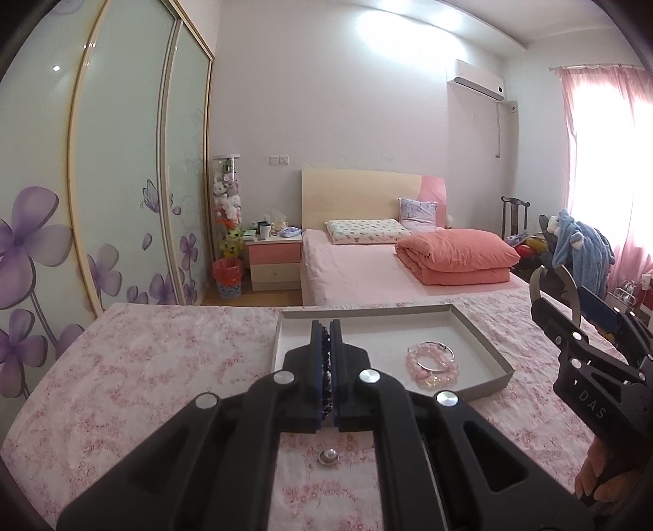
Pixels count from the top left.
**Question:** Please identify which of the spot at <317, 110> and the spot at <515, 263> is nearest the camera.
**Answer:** the spot at <515, 263>

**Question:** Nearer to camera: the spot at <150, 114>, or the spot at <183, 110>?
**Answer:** the spot at <150, 114>

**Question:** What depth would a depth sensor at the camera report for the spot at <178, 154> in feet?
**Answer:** approx. 4.7 ft

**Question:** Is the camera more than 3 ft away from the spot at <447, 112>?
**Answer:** yes

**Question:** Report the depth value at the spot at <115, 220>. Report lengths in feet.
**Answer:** approx. 2.7 ft

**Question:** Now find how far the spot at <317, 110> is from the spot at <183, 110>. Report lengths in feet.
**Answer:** approx. 3.9 ft

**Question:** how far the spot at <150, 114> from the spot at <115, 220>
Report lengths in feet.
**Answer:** approx. 2.2 ft

